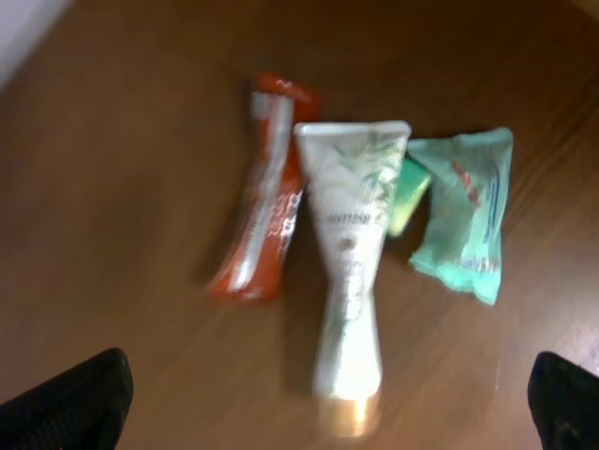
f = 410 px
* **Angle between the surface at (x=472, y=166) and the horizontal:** 34°
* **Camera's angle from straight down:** 9°
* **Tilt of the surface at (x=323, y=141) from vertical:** 69°
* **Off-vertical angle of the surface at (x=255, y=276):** 66°
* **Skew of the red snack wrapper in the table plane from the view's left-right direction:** 78°
